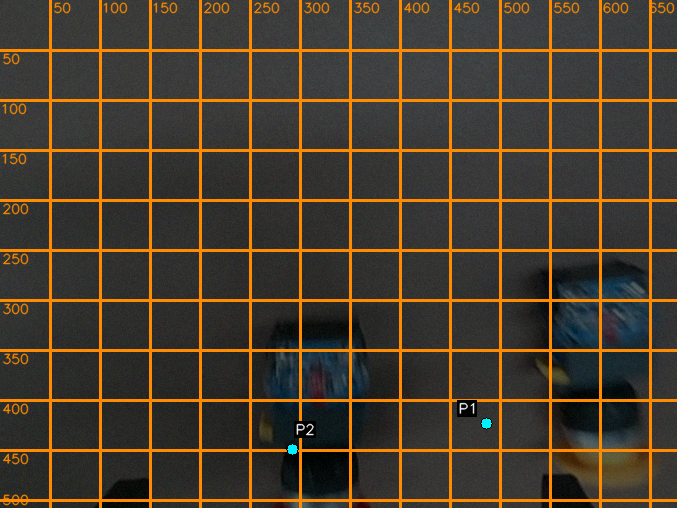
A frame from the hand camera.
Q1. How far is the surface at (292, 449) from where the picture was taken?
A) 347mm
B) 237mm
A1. B

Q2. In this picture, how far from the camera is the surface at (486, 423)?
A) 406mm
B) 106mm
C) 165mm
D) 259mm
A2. D

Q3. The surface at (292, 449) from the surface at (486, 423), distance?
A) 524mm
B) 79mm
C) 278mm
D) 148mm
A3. B

